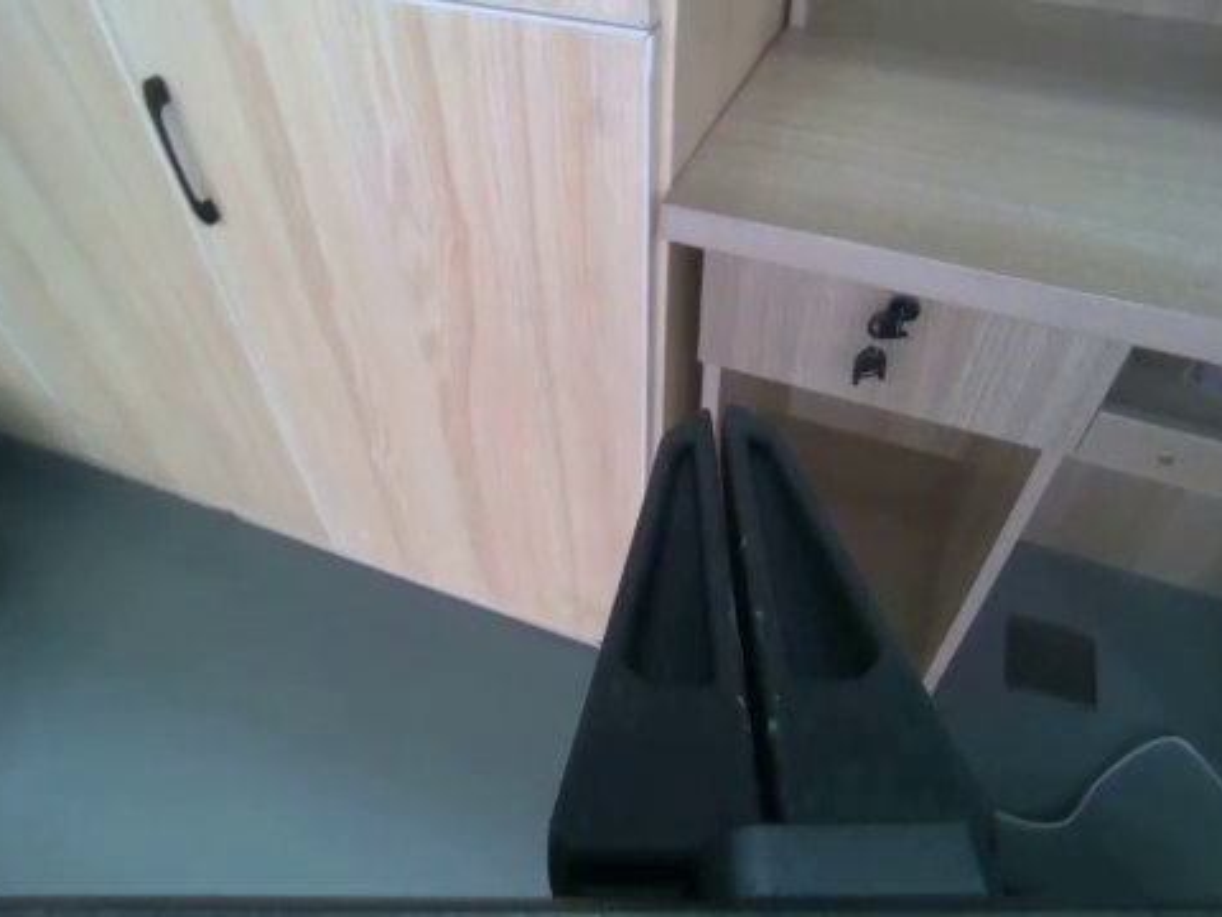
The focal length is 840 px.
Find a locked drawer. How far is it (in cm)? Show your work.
Position in the image: (999, 378)
Edge pixels: (703, 307), (1097, 400)
Size in the image = sqrt((1097 - 703)^2 + (400 - 307)^2) = 405 px
Physical size ≈ 25.7 cm
Depth = focal length * physical size / size in the image = 840 * 25.7 / 405 = 53.3 cm
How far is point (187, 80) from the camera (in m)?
0.568
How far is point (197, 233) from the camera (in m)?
0.675
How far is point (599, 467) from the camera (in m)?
0.713
